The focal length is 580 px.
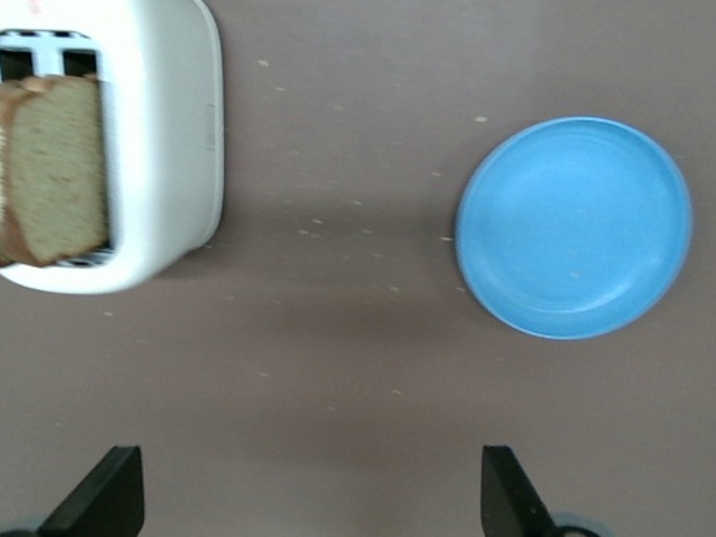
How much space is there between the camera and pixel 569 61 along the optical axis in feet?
1.581

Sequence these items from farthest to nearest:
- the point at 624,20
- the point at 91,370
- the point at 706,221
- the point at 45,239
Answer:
the point at 91,370
the point at 706,221
the point at 624,20
the point at 45,239

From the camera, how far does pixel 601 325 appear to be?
529 millimetres

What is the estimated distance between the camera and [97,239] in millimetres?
376

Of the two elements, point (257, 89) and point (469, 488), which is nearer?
point (257, 89)

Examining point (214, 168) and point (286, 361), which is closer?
point (214, 168)

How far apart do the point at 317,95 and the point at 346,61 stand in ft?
0.125

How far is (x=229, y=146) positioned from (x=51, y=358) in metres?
0.291

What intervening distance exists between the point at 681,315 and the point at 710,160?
14.4 centimetres

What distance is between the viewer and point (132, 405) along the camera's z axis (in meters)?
0.596

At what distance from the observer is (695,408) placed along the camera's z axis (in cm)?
56.9

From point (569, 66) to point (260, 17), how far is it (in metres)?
0.269

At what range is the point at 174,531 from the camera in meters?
0.640

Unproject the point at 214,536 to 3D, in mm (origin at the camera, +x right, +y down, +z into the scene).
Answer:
(-158, 293, 638)

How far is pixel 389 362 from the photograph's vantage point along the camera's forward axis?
56.9 cm

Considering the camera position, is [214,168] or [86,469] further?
[86,469]

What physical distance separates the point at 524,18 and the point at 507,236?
18.7 cm

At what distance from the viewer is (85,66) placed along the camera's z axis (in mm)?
367

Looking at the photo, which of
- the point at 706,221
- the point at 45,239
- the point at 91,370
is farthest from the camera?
the point at 91,370

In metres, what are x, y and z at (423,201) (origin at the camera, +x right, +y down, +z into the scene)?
(0.059, -0.062, 0.522)

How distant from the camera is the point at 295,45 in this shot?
487 millimetres

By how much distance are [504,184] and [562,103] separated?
0.280ft

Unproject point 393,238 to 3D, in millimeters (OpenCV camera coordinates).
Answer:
(33, -29, 533)
